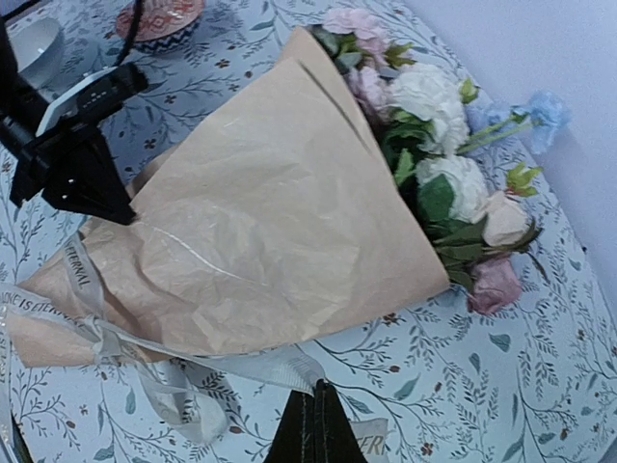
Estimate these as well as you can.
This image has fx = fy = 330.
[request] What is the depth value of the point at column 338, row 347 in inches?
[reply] 10.8 inches
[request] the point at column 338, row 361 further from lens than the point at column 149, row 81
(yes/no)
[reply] no
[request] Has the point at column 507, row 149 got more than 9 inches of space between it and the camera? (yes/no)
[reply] yes
